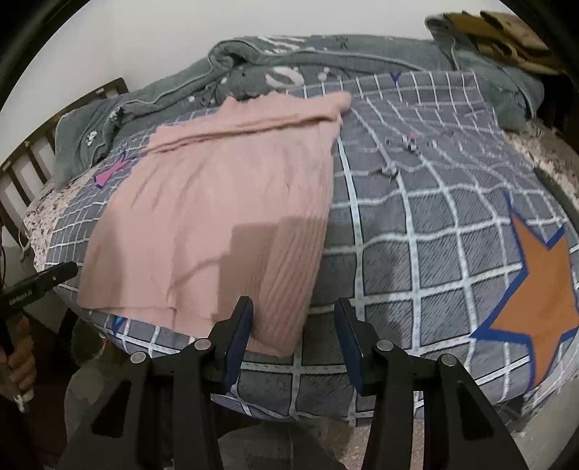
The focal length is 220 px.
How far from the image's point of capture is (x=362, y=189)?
16.9 cm

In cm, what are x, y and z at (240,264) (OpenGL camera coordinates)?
(-3.7, -1.3, -15.2)

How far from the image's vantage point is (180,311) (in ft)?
0.505

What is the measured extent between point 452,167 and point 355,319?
0.185 metres

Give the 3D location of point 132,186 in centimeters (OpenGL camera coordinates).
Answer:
(-23.0, 8.6, -25.1)

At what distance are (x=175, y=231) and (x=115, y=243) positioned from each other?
9.9 cm

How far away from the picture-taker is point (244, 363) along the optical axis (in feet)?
0.442

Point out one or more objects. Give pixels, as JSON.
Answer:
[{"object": "wooden headboard", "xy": [22, 170]}, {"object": "orange star", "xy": [536, 286]}]

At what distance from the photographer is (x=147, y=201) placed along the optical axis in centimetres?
21.6

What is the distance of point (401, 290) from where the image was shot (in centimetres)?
12.8

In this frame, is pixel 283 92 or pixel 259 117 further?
pixel 283 92

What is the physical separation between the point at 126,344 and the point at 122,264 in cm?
8.2

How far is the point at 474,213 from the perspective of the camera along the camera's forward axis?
0.132 m

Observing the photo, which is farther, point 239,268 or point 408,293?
point 239,268

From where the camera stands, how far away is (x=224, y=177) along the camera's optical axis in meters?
0.203

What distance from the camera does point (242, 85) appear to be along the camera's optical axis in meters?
0.449

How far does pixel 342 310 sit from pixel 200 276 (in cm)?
10.9

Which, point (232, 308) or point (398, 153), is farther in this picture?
point (398, 153)
